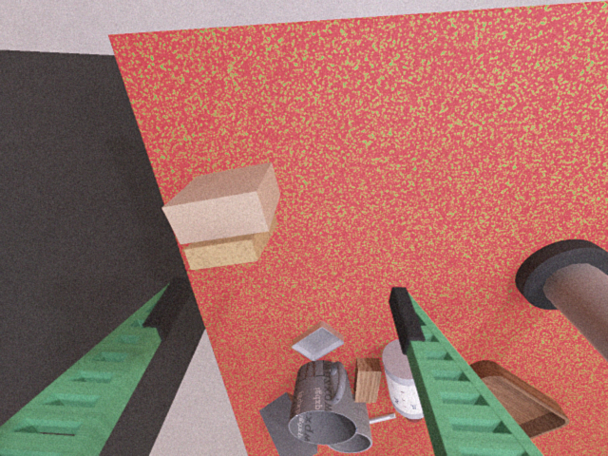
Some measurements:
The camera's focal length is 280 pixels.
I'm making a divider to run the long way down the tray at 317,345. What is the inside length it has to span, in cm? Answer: 6.0 cm.
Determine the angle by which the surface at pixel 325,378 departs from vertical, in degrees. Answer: 5°.
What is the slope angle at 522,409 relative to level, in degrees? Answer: 0°.
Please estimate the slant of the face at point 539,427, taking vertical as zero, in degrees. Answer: 0°.
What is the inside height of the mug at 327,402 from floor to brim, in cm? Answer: 7.2 cm.
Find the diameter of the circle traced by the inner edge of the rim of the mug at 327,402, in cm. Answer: 9.2 cm.
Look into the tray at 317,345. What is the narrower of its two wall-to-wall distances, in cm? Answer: 4.3 cm.
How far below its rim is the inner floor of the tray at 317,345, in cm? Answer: 0.9 cm.
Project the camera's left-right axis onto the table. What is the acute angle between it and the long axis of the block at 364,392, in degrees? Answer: 88°.
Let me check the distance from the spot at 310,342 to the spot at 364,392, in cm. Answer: 12.3 cm.
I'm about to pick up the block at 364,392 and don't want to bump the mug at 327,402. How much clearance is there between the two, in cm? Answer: 0.8 cm.
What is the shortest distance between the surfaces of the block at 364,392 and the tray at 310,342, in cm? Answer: 4.7 cm.
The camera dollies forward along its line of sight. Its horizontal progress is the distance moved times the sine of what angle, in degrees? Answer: 31°.
